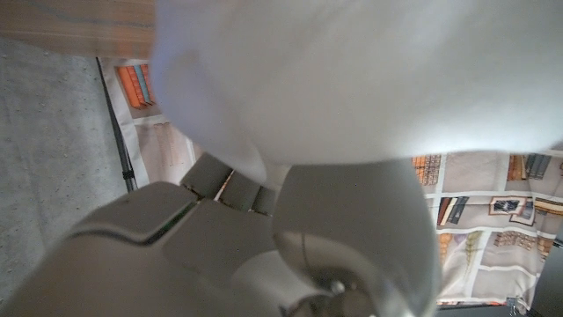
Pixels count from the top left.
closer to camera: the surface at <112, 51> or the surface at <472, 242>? The surface at <112, 51> is closer to the camera.
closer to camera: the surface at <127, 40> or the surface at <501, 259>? The surface at <127, 40> is closer to the camera.
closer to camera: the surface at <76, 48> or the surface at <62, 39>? The surface at <62, 39> is closer to the camera.
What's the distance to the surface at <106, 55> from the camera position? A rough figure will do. Roughly 526 millimetres.
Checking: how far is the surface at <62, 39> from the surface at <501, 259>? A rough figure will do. Estimated: 1502 millimetres.
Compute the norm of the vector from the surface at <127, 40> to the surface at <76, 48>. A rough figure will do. Around 192 millimetres.
